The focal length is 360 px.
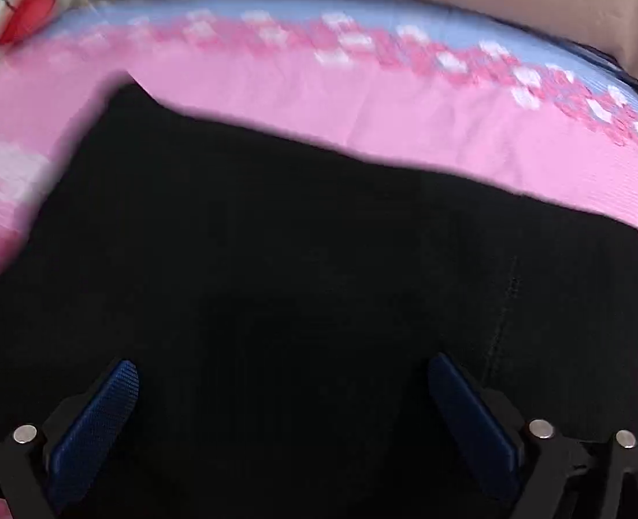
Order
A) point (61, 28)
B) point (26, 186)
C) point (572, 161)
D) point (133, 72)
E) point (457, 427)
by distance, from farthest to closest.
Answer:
point (61, 28), point (133, 72), point (572, 161), point (26, 186), point (457, 427)

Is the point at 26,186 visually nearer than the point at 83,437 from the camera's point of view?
No

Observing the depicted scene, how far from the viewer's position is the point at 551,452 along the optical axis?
0.190ft

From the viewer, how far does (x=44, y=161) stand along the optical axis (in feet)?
0.719

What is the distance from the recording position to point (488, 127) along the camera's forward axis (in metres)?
0.247

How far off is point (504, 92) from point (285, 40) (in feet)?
0.747

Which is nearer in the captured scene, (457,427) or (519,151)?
(457,427)

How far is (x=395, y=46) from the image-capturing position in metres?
0.322

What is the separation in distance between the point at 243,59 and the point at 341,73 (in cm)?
9.7

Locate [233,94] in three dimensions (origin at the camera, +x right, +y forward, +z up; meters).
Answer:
(-0.067, 0.261, 0.135)

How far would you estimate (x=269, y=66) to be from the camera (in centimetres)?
28.8

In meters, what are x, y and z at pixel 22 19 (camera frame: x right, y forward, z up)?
(-0.548, 0.378, 0.463)

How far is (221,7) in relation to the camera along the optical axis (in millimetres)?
395

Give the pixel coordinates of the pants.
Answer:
(282, 282)

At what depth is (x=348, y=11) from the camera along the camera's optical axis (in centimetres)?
37.2

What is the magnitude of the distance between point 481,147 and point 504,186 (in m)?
0.038

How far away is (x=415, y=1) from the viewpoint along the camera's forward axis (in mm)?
375

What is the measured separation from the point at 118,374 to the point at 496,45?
0.476 metres
